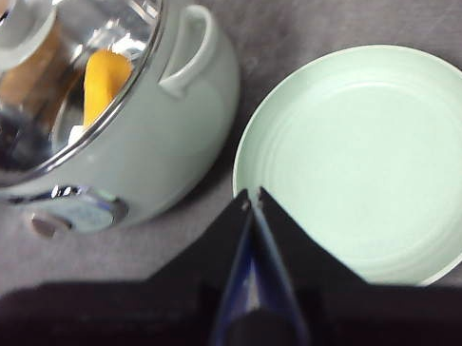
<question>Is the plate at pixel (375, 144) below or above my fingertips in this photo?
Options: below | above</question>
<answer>above</answer>
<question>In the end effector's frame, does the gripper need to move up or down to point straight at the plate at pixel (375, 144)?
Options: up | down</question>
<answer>down</answer>
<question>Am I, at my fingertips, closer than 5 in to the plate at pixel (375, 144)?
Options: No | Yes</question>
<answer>No</answer>
